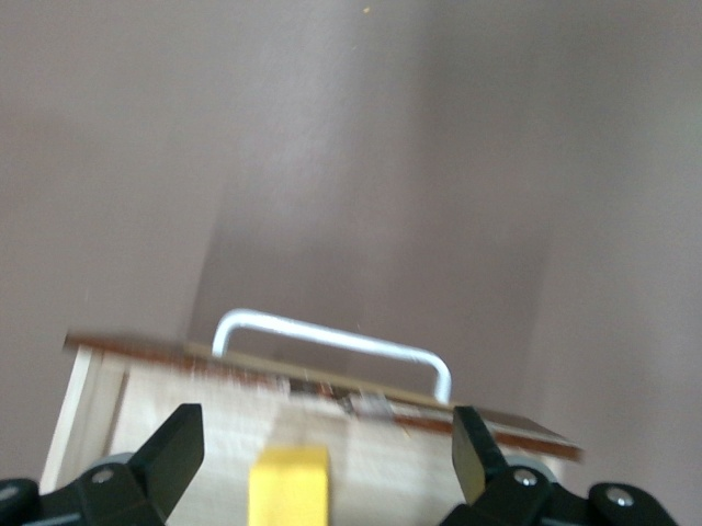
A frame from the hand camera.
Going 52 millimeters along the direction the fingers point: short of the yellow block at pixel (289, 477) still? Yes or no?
yes
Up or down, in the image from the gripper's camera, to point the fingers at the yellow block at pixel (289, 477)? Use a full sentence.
To point straight at the yellow block at pixel (289, 477), the robot's hand shifts in its camera picture down.
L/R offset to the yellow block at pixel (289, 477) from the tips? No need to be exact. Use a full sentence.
The left-right offset of the yellow block at pixel (289, 477) with respect to the end effector is 35 millimeters left.
